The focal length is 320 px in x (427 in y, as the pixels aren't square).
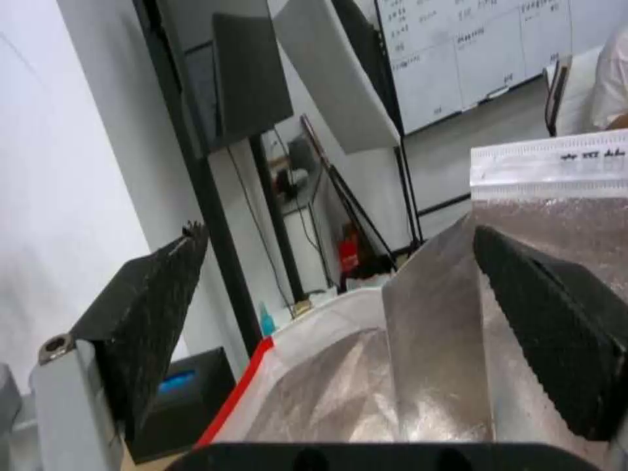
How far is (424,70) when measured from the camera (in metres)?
2.49

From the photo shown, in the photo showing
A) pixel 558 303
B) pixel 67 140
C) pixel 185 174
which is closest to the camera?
pixel 558 303

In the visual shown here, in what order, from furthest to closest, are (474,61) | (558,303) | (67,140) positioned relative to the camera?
(474,61), (67,140), (558,303)

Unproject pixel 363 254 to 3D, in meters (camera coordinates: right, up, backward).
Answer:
(0.447, -0.130, -2.892)

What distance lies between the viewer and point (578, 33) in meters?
2.43

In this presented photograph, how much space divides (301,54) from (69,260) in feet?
3.89

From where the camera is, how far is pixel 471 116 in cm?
266.2

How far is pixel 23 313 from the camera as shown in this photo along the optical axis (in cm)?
73.5

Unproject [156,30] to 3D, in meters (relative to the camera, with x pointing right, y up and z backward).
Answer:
(-0.319, 0.312, -0.629)

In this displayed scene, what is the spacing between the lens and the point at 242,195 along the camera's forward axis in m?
1.14

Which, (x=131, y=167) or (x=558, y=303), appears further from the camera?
(x=131, y=167)

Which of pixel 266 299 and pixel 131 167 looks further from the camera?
pixel 266 299

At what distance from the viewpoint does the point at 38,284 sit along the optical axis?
28.05 inches

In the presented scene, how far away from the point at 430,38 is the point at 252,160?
190.1 cm

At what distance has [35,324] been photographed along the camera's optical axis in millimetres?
739

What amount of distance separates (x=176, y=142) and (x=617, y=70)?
1.82m

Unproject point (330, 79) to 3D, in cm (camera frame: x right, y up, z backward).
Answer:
(7.5, 57.0, -152.6)

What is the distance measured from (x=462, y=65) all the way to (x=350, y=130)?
1.33 m

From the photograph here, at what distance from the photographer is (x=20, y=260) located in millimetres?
700

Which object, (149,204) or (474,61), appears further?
(474,61)

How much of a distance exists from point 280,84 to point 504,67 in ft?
6.94

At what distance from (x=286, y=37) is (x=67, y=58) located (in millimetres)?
1072

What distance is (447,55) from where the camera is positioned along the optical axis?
8.076 ft
